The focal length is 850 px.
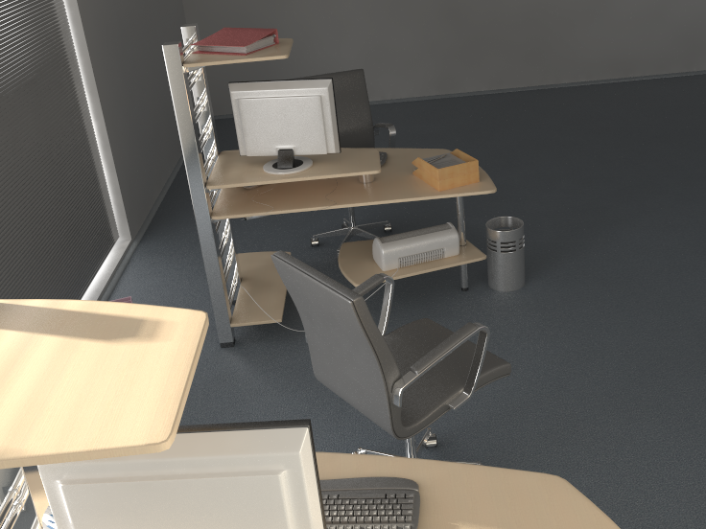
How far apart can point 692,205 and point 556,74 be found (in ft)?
10.9

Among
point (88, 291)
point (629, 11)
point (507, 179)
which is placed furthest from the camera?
point (629, 11)

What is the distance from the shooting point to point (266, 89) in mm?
4097

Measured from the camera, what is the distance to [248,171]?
13.9 feet

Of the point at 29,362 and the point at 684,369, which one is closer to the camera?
the point at 29,362

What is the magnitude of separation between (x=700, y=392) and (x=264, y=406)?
76.8 inches

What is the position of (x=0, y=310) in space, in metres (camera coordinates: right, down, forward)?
(-0.70, 0.09, 1.76)

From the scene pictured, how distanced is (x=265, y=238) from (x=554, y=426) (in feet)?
8.95

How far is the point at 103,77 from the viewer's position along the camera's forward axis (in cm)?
551

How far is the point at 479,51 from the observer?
8332 mm

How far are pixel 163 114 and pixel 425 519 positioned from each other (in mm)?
5481

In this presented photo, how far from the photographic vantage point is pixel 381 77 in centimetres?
844

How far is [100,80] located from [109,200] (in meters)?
0.77

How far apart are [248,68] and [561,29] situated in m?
3.11

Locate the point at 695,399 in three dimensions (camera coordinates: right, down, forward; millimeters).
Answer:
(1488, 586, 3626)

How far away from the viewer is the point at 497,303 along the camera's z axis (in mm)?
4581

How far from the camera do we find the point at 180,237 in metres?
5.89

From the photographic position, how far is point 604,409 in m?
3.63

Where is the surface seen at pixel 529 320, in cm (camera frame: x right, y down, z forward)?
(92, 29, 438)

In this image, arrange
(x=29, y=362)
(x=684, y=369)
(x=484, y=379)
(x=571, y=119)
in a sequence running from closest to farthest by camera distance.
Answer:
1. (x=29, y=362)
2. (x=484, y=379)
3. (x=684, y=369)
4. (x=571, y=119)

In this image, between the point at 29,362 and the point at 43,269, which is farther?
the point at 43,269

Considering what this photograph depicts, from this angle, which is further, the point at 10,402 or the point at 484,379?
the point at 484,379

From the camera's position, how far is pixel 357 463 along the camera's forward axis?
2.36m
